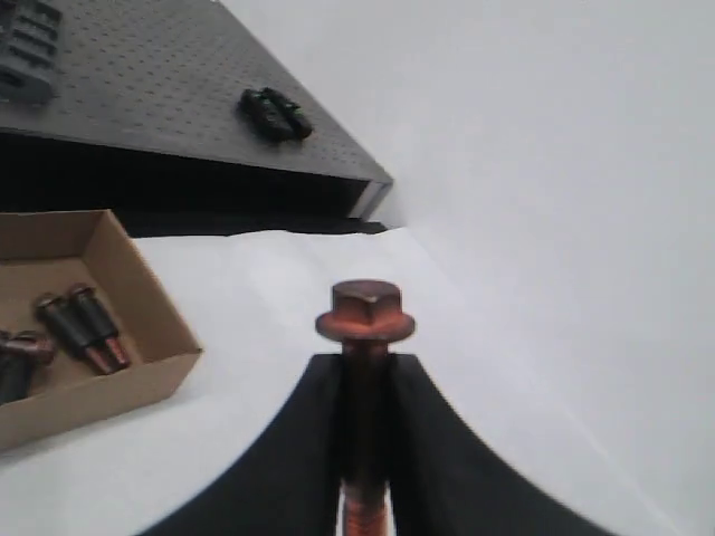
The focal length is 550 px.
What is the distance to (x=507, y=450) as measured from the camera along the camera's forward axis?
23.26 inches

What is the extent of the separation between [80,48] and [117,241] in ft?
1.01

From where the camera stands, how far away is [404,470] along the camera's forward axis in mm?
87

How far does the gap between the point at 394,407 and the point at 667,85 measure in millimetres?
709

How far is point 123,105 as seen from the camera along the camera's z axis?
0.56 metres

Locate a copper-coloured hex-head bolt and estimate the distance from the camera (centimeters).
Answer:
(366, 319), 10.5 centimeters

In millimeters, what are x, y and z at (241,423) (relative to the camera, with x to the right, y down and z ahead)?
(-87, 134, 414)

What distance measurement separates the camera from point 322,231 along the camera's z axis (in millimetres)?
756

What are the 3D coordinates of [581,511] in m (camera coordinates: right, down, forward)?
(0.234, 0.281, 0.583)

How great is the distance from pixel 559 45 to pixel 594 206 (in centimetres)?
21.9

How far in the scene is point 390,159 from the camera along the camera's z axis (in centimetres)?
91.8

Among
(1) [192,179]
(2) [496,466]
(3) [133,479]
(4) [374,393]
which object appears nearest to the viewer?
(2) [496,466]

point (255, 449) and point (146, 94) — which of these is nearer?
point (255, 449)

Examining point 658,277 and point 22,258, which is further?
point 658,277

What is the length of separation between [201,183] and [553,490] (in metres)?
0.50

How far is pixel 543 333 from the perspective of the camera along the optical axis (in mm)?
767

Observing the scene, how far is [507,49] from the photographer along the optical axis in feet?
2.56

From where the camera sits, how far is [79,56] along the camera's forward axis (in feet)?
1.94
